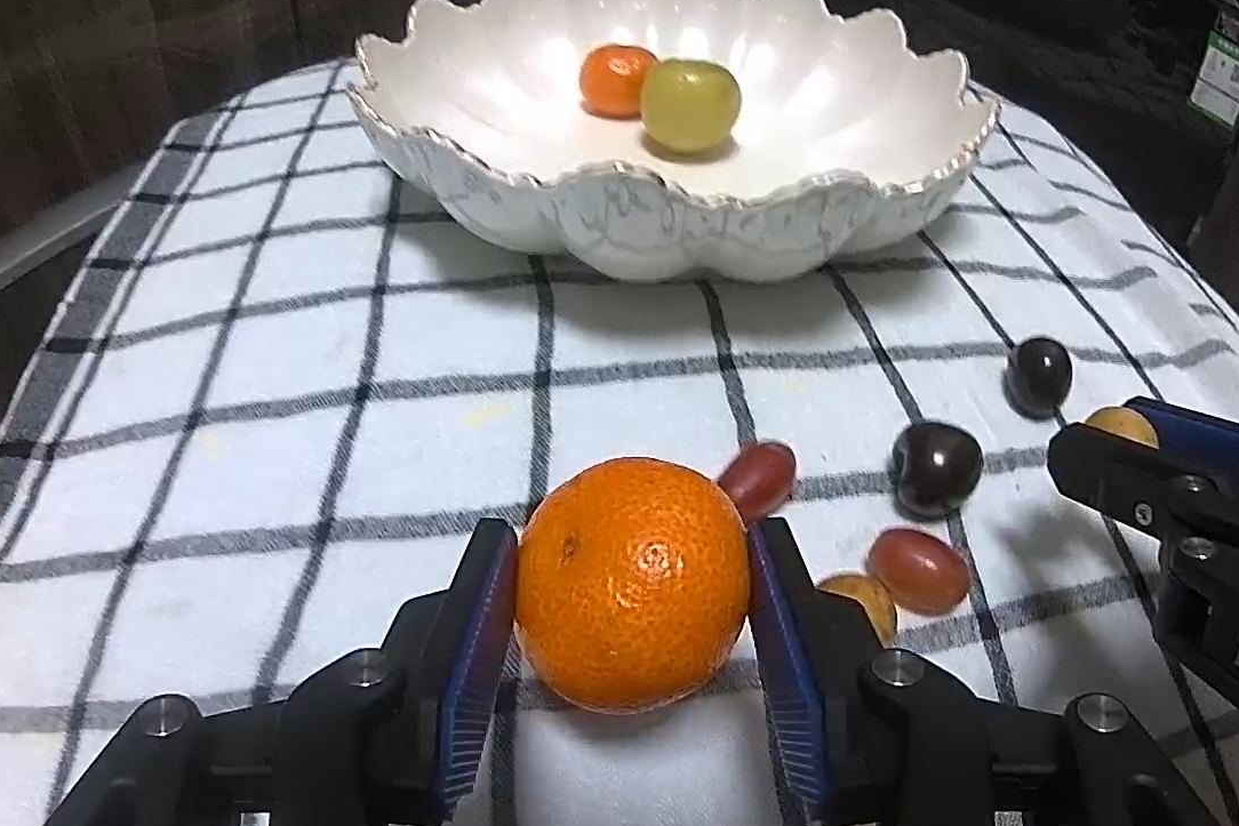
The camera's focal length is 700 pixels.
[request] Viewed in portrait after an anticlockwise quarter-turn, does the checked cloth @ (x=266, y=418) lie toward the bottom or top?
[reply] bottom
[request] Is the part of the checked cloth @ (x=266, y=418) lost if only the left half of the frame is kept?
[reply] no
